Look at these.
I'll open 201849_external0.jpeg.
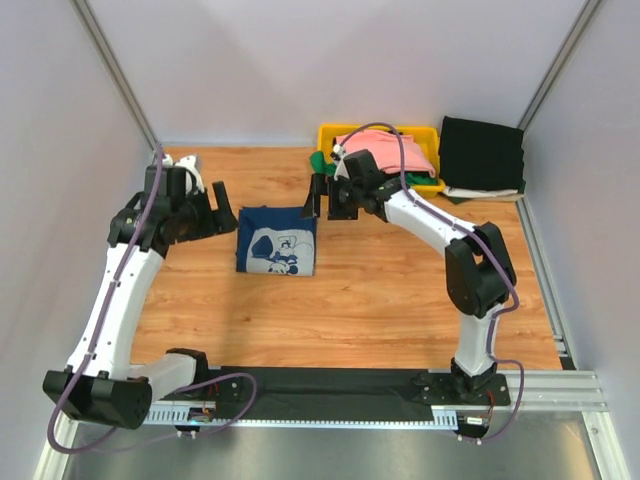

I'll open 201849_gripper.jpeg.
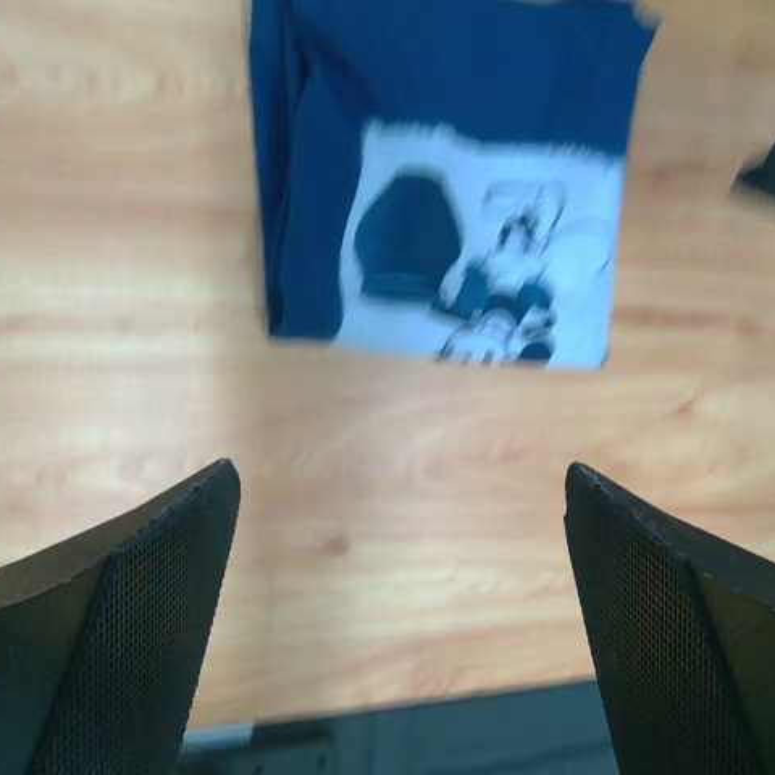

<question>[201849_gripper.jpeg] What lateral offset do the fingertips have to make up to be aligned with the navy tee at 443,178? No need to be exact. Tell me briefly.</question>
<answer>My estimate is 2 cm to the right.</answer>
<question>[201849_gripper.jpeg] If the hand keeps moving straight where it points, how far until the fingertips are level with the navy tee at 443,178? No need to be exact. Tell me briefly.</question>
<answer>Something like 22 cm.</answer>
